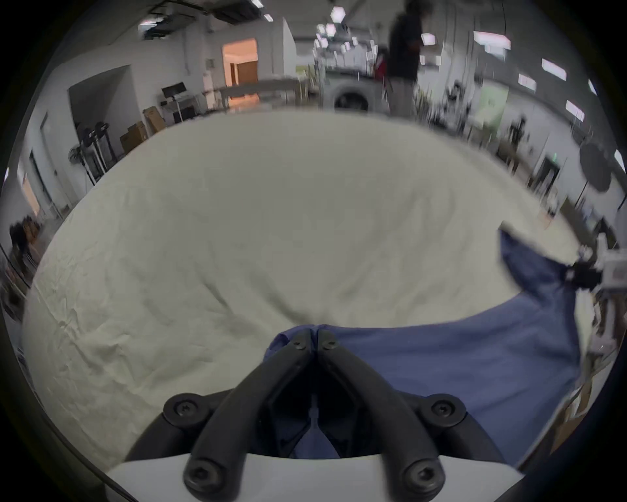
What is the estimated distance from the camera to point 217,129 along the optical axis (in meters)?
0.472

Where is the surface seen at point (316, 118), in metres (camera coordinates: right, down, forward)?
(0.010, -0.480, 0.555)

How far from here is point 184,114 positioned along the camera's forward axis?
133.85 inches

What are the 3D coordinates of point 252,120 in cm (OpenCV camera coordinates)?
(-21.5, -45.9, 52.2)

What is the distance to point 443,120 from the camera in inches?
120.92

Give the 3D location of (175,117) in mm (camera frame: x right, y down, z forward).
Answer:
(-3946, -3815, 3314)

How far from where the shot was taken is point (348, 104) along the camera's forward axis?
150.2cm

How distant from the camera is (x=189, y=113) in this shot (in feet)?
11.583

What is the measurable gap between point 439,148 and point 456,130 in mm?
4927

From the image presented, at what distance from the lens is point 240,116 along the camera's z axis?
599mm

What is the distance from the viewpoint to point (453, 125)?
3.119m

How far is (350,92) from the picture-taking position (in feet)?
4.432

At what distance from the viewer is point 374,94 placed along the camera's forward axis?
1.344 m

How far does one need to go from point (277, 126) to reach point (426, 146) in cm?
47.7
